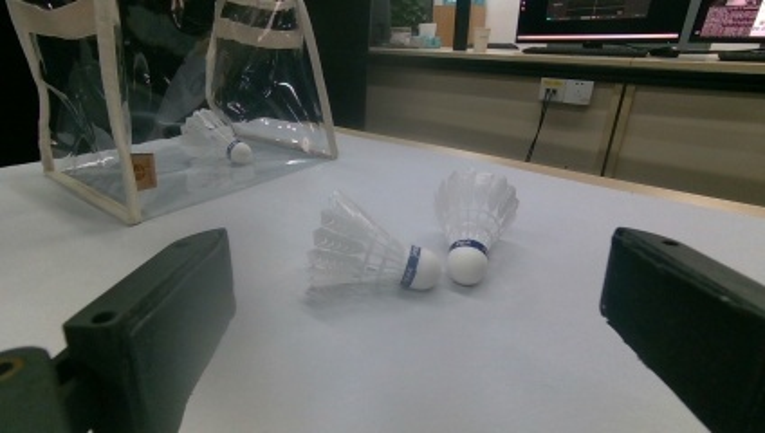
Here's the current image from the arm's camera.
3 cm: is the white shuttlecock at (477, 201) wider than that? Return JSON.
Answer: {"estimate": true}
